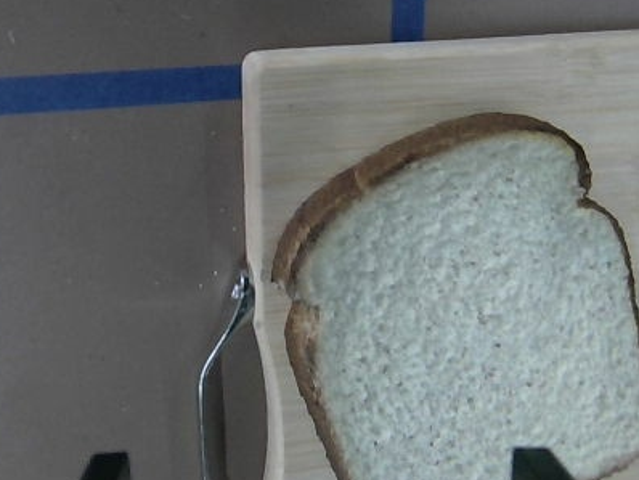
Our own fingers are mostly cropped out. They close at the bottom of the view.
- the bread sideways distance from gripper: 1.8 in right
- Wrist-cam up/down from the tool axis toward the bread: up
